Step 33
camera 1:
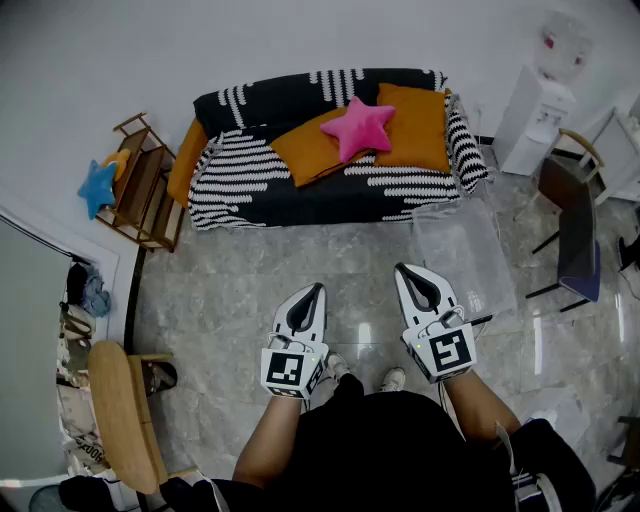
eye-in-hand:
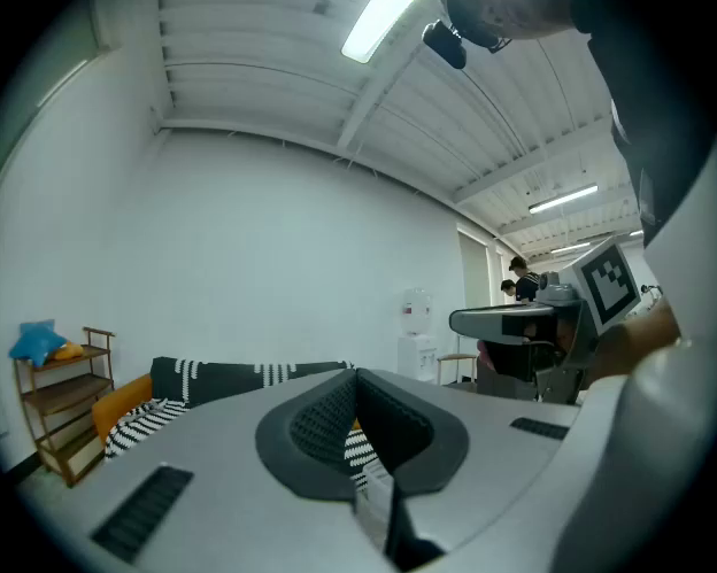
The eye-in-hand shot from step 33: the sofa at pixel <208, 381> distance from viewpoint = 0.9 m
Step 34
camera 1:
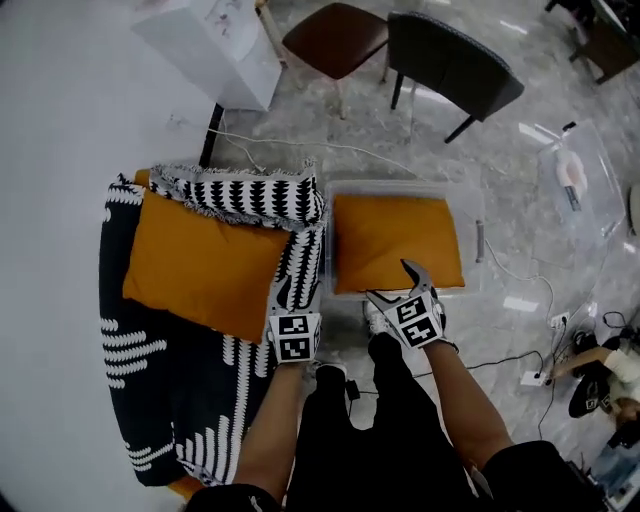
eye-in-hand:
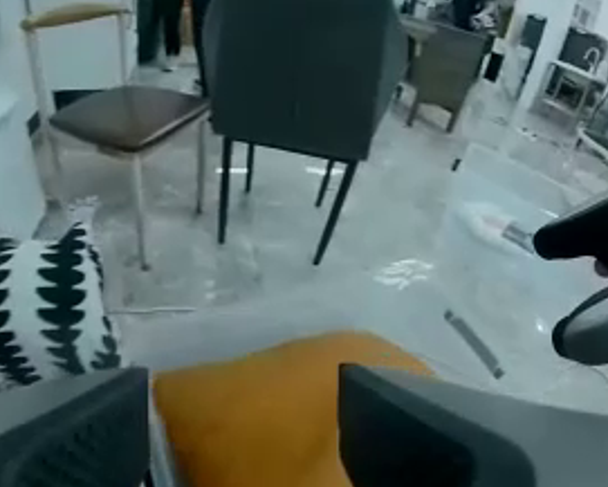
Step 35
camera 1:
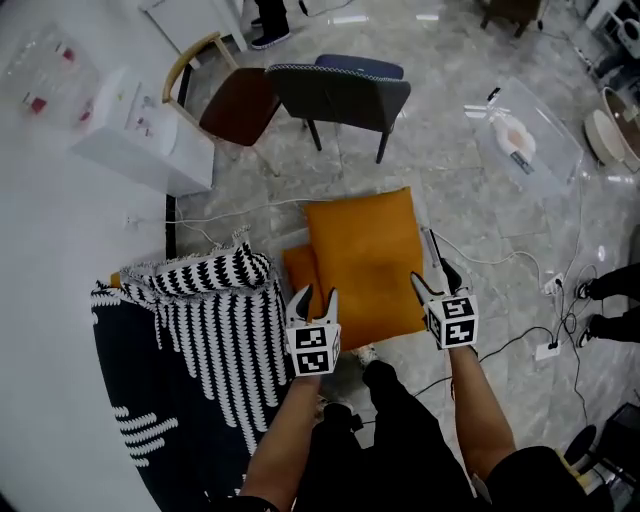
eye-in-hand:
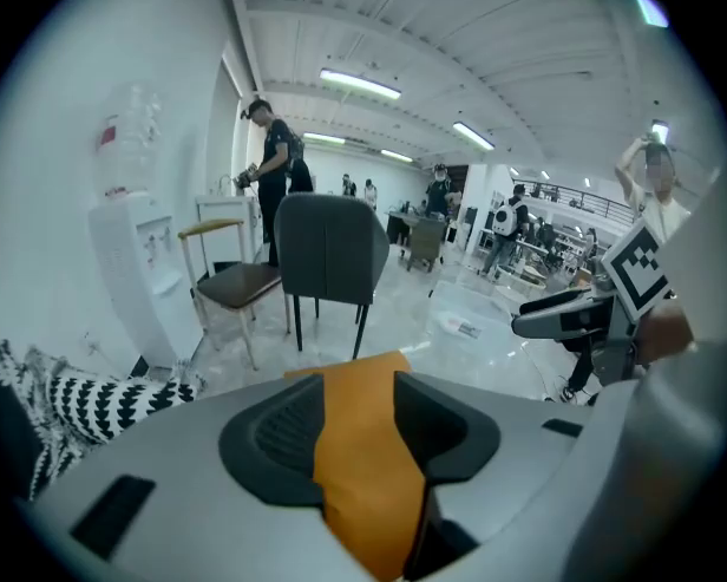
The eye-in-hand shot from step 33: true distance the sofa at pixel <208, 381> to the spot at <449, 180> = 3.7 m
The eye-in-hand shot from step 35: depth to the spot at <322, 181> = 5.3 m
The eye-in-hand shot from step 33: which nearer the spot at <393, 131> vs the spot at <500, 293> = the spot at <393, 131>
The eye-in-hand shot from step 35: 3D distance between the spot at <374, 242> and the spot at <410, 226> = 2.3 m
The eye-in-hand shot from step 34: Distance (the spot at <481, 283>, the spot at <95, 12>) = 1.6 m
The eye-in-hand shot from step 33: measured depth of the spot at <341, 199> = 1.8 m
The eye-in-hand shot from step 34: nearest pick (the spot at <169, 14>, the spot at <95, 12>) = the spot at <95, 12>
